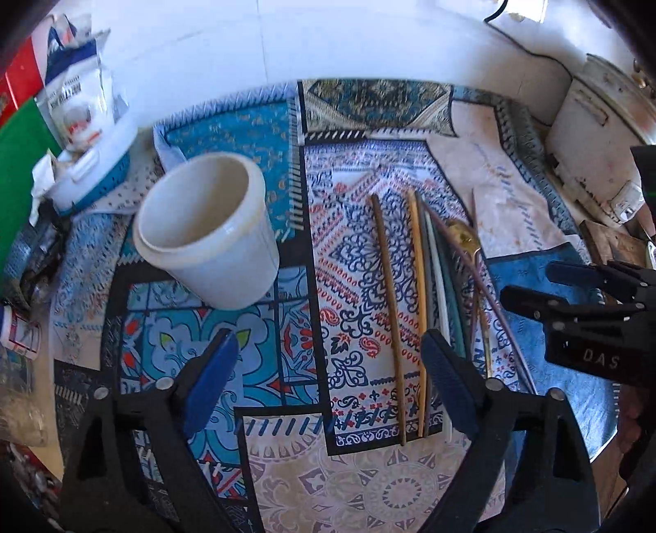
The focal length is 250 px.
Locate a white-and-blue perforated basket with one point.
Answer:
(97,172)

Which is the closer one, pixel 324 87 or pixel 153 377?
pixel 153 377

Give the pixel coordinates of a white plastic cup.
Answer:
(206,229)

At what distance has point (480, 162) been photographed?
0.292 meters

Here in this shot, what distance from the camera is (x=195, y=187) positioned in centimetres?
15.5

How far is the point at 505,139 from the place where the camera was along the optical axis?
316 mm

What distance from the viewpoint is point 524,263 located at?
0.216 metres

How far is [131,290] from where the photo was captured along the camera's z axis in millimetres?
202

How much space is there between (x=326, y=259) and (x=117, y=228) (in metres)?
0.281

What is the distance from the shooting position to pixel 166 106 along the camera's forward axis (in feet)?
0.926

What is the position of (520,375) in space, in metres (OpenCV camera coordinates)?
(0.172, 0.100, 0.160)

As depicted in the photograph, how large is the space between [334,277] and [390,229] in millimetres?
75

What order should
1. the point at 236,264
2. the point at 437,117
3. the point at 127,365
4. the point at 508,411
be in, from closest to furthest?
the point at 508,411
the point at 236,264
the point at 127,365
the point at 437,117

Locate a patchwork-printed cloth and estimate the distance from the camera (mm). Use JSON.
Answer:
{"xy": [256, 369], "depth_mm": 173}

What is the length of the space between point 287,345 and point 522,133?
1.578 ft

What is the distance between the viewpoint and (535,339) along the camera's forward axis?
0.577 feet

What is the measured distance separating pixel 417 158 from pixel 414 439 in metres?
0.305

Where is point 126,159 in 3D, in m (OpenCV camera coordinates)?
(-0.306, -0.158, 0.263)

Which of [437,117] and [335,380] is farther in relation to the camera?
[437,117]

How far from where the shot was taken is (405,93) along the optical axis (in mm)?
306
